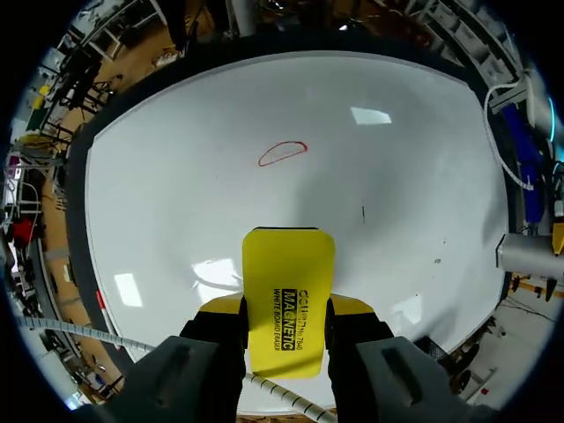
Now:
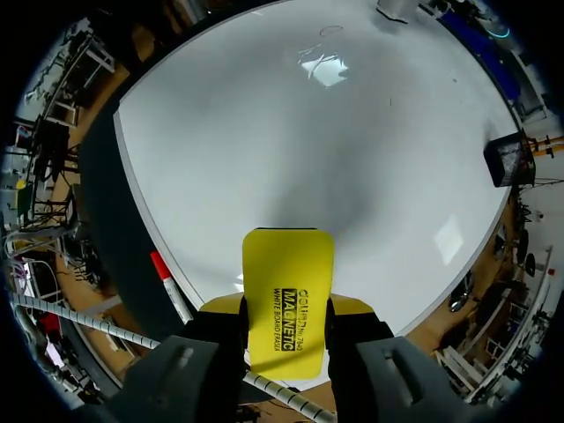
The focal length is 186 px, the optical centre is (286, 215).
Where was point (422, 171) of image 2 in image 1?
hidden
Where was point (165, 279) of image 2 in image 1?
[103, 309]
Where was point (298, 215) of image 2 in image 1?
[168, 333]
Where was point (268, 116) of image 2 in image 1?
[160, 265]
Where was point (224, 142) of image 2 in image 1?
[134, 264]
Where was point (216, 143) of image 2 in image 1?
[130, 260]
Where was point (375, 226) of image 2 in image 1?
hidden
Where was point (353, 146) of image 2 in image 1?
hidden
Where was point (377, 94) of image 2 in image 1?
hidden
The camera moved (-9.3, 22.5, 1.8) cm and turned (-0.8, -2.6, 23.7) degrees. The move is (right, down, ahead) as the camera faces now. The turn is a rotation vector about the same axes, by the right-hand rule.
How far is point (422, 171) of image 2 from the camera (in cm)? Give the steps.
In image 1: hidden, so can't triangulate
Estimated depth ≈ 17.5 cm
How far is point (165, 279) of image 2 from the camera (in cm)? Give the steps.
In image 1: (103, 309)
Lens distortion: too large to triangulate
Estimated depth ≈ 18.5 cm
